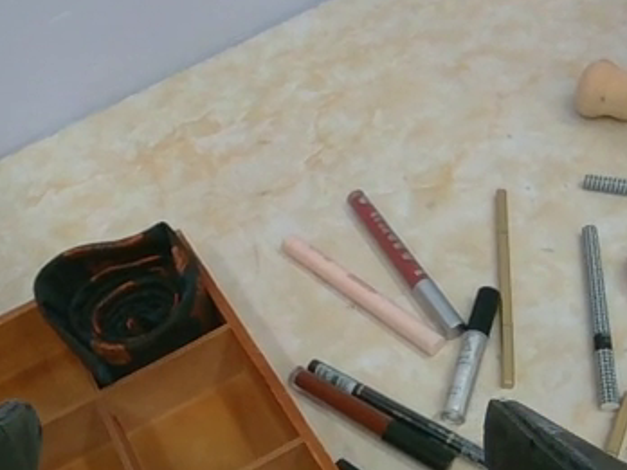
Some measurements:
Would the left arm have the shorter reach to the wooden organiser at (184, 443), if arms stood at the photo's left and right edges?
yes
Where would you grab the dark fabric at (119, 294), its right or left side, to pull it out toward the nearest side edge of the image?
left
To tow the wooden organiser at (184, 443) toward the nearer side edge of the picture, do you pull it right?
no
